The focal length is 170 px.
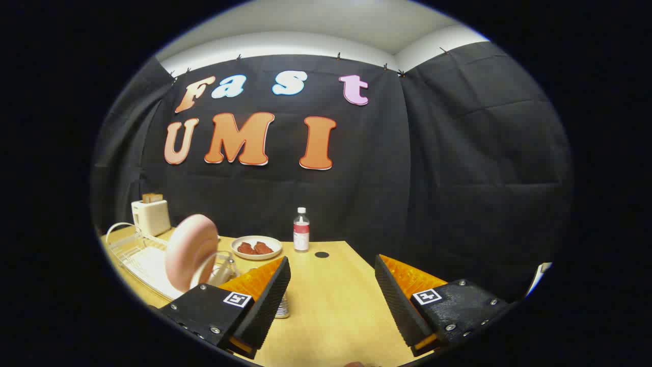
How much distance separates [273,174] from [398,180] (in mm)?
610

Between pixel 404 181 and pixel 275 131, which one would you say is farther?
pixel 404 181

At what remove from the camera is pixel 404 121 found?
31.70 inches

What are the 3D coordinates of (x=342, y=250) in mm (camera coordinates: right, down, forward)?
(49, 267, 605)

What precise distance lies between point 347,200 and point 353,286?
0.492m

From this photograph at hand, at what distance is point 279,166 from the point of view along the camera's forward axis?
72.1 centimetres

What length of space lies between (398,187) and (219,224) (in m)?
0.917

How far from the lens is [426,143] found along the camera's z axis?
72.0cm

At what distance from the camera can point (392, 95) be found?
81.4 cm

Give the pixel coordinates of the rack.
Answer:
(135, 255)

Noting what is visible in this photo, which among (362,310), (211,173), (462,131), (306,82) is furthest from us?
(306,82)

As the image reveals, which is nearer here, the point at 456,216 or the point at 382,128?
the point at 456,216

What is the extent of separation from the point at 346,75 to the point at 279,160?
729 mm

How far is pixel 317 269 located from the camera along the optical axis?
1.459 feet

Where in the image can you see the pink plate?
(190,253)

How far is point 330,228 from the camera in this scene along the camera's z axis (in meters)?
0.774

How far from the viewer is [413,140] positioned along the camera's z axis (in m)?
0.797

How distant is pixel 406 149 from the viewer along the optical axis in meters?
0.804

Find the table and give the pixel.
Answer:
(331, 316)

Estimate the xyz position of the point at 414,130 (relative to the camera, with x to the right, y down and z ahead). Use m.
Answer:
(0.472, -0.376, 0.782)
